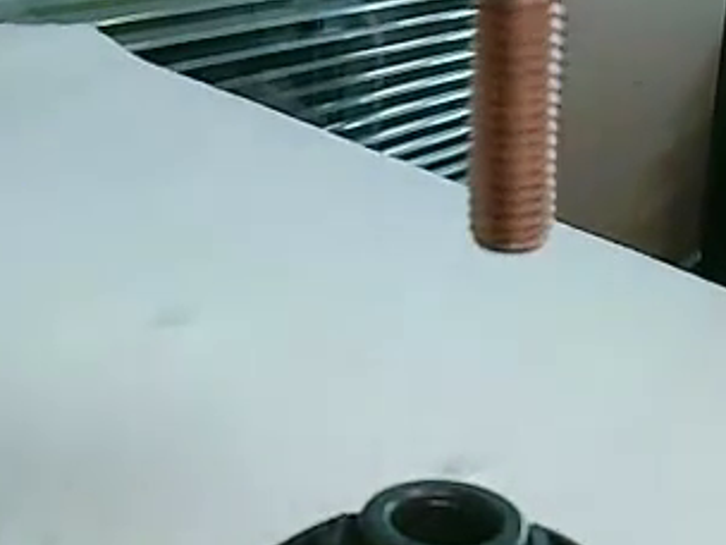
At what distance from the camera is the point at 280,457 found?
356 millimetres

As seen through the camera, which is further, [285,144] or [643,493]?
[285,144]

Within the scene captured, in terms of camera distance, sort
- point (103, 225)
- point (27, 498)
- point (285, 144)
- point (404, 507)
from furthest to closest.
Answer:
1. point (285, 144)
2. point (103, 225)
3. point (27, 498)
4. point (404, 507)

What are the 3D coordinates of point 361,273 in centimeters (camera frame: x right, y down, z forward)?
(0.0, 0.1, 47.5)

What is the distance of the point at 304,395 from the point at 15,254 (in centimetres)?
15.8

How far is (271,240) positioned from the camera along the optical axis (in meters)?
0.497

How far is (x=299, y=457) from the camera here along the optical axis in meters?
0.357

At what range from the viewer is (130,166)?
0.564 metres

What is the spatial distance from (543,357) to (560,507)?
0.092 m

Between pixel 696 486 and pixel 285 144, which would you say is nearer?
pixel 696 486

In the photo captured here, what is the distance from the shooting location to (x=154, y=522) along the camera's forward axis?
32.7cm

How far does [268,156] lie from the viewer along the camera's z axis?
58.5 cm

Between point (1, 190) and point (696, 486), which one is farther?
point (1, 190)

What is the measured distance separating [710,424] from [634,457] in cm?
4.0

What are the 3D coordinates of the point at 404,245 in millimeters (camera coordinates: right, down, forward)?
(19, -13, 502)

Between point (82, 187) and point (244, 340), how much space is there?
15.9 centimetres

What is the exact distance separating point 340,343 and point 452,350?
1.73 inches

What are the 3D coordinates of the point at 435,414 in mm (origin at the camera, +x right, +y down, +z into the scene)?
(26, 51, 382)

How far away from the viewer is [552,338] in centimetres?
43.3

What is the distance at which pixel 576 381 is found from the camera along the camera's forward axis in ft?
1.326

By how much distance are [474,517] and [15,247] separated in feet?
1.256

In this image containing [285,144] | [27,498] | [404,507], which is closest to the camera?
[404,507]

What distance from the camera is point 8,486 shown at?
0.339 meters
